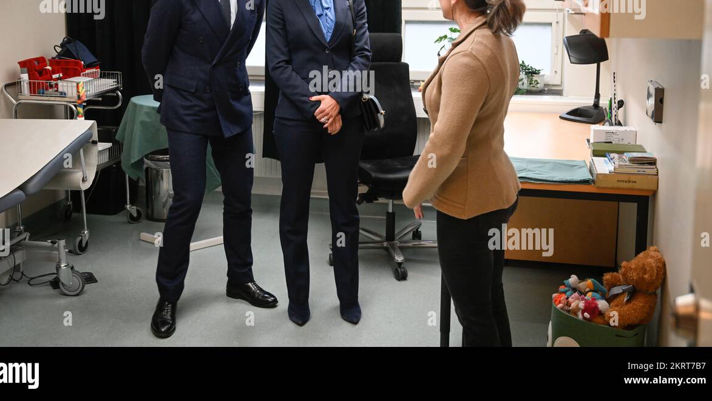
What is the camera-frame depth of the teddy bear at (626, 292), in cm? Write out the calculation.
Edges: (647, 248), (647, 324)
Physical size across the line of sight ≈ 23.9 cm
Apparent size = 324 − 248 = 76 px
Focal length ≈ 710 px
Depth = focal length × physical size / apparent size = 710 × 23.9 / 76 = 223.3 cm
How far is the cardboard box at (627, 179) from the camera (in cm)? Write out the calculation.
Edges: (589, 171), (658, 176)
Physical size across the line of sight ≈ 23.7 cm
Apparent size = √((658 − 589)² + (176 − 171)²) = 69 px
Depth = focal length × physical size / apparent size = 710 × 23.7 / 69 = 243.9 cm
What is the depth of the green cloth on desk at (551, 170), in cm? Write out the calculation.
Edges: (514, 169), (590, 172)
Physical size across the line of sight ≈ 27.5 cm
Apparent size = √((590 − 514)² + (172 − 169)²) = 76 px
Depth = focal length × physical size / apparent size = 710 × 27.5 / 76 = 256.9 cm
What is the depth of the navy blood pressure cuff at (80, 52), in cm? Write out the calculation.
Edges: (54, 46), (100, 63)
Physical size across the line of sight ≈ 28.7 cm
Apparent size = √((100 − 54)² + (63 − 46)²) = 49 px
Depth = focal length × physical size / apparent size = 710 × 28.7 / 49 = 415.9 cm
